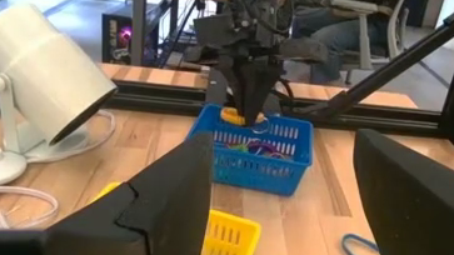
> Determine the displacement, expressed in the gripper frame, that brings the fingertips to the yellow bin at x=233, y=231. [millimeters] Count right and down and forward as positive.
(-27, 201, 200)
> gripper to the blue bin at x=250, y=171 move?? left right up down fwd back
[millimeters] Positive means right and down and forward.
(-12, 218, 324)
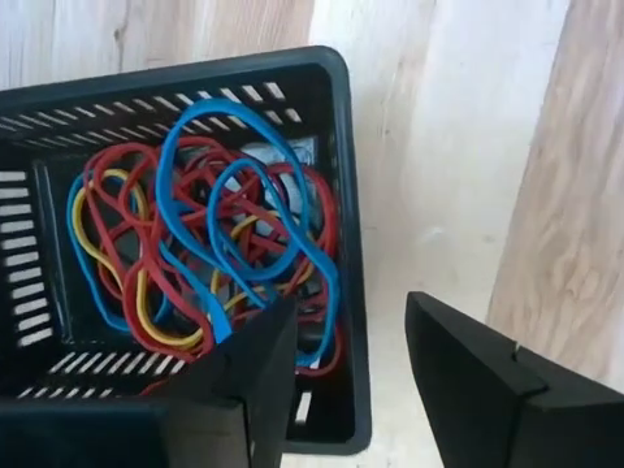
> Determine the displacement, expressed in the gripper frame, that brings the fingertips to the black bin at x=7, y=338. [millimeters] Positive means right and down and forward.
(-136, 41, 48)
